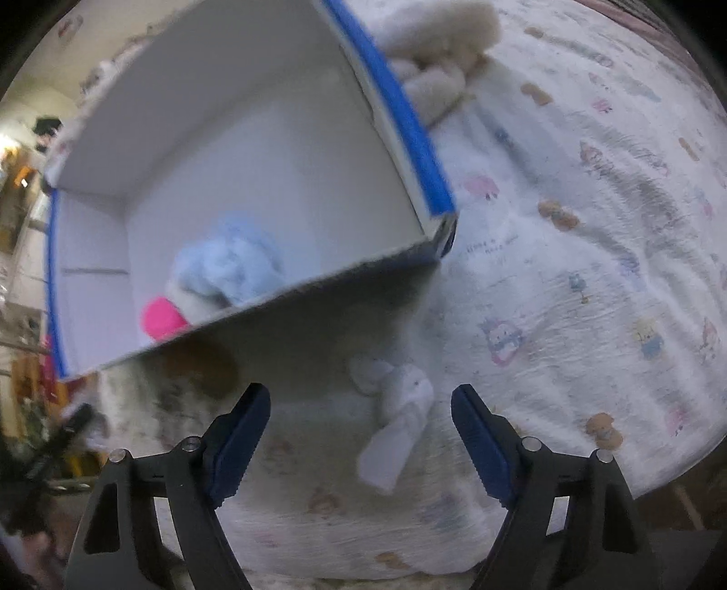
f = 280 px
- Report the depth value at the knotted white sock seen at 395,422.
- 15.2 cm
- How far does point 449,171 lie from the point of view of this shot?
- 16.7 cm
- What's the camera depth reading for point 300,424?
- 17.1 cm
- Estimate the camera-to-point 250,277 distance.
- 14.0 cm
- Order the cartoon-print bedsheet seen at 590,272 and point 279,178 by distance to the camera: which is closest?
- The cartoon-print bedsheet seen at 590,272
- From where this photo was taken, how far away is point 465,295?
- 15.1 cm
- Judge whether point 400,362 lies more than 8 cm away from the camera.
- Yes
